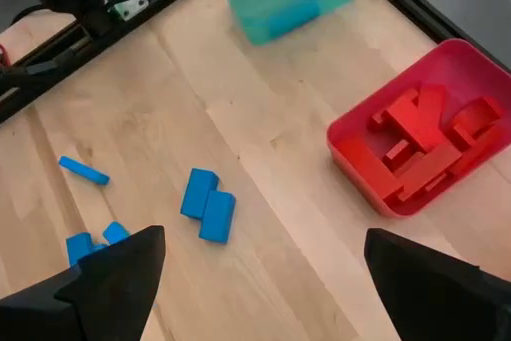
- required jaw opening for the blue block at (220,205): 1.4 inches
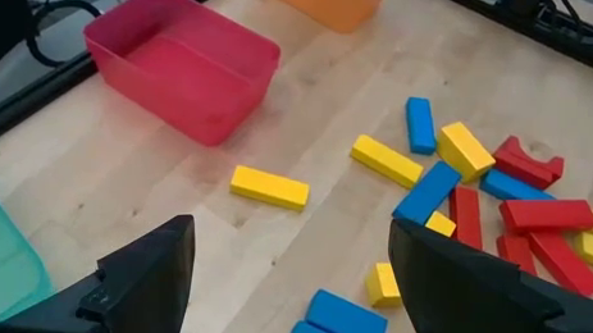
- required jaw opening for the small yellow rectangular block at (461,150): 1.5 inches
